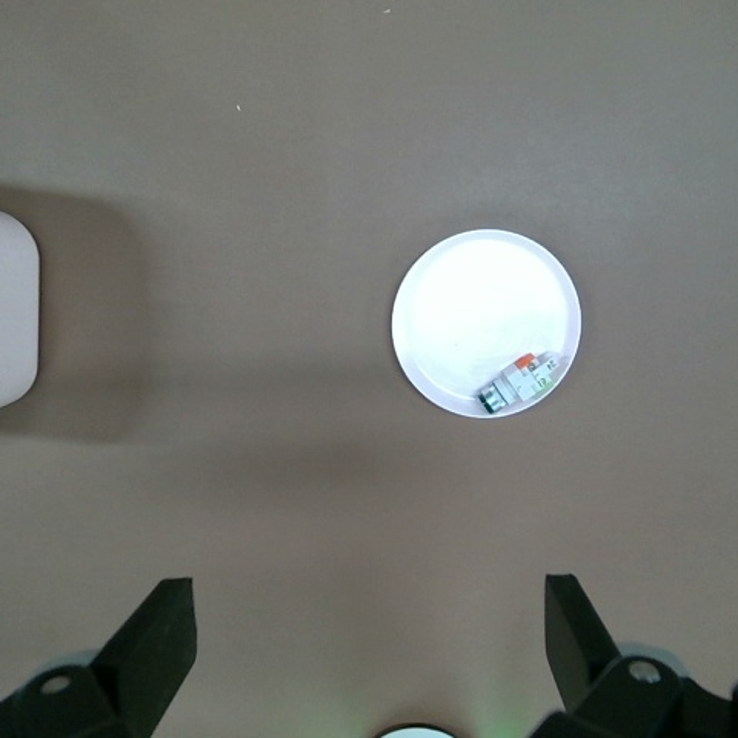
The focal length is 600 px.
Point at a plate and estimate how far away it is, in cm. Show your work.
Location: (486, 300)
Opposite edges: (392, 323), (580, 323)
Size in the image = 580 - 392 = 188 px
Real size ≈ 18.4 cm
Distance from the camera = focal length · real size / size in the image = 600 · 18.4 / 188 = 58.7 cm
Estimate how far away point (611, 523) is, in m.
0.63
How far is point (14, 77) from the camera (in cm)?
57.7
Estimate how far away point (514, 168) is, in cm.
57.3
